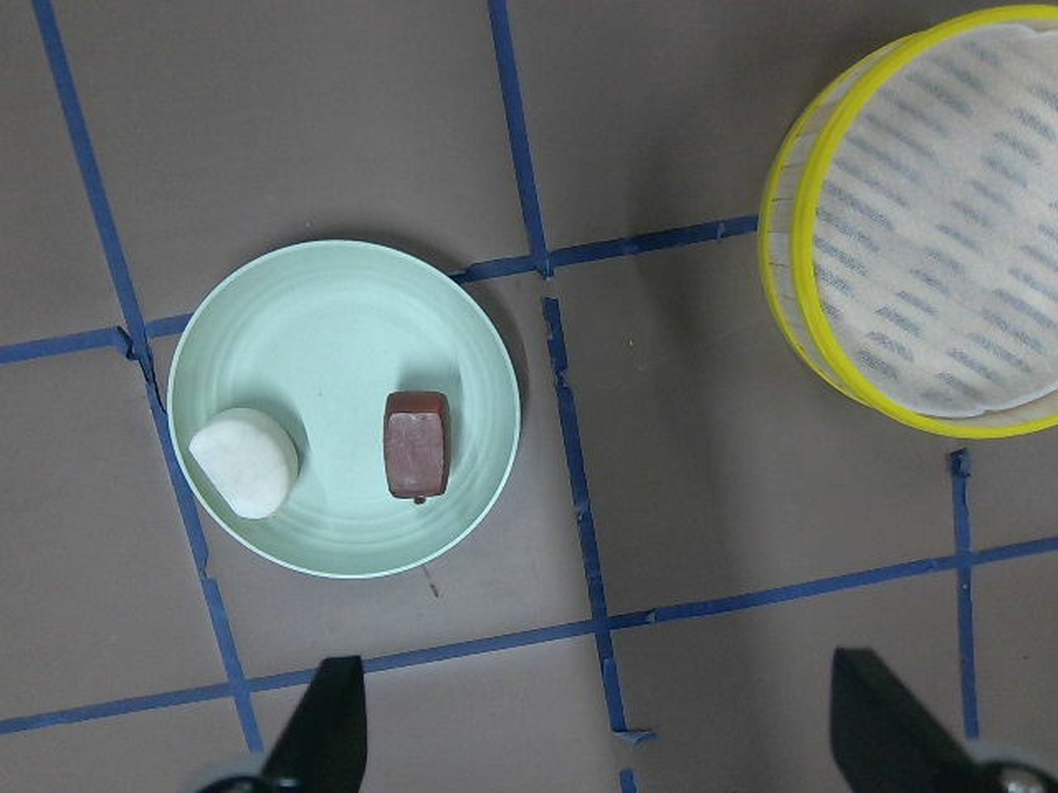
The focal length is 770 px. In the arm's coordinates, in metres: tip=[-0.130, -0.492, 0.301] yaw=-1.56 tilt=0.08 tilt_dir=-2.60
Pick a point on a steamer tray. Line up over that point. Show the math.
Steamer tray: pixel (926, 248)
Going straight down, the gripper lands at: (536, 403)
Gap right in the picture ~ 0.213 m
Gap up in the picture ~ 0.087 m
Picture right, in the arm's axes = (cos(yaw), sin(yaw)) = (cos(-1.56), sin(-1.56)) = (0.011, -1.000)
Picture up, in the arm's axes = (-sin(yaw), cos(yaw)) = (1.000, 0.011)
Move = gap right * picture right + gap up * picture up = 0.213 * (0.011, -1.000) + 0.087 * (1.000, 0.011) = (0.089, -0.212) m
Goal = tip + move = (-0.130, -0.492) + (0.089, -0.212) = (-0.041, -0.704) m
Length of the move = sqrt(0.089**2 + (-0.212)**2) = 0.230 m
Lined up to begin with (within 0.02 m)? 0.230 >= 0.02, so no
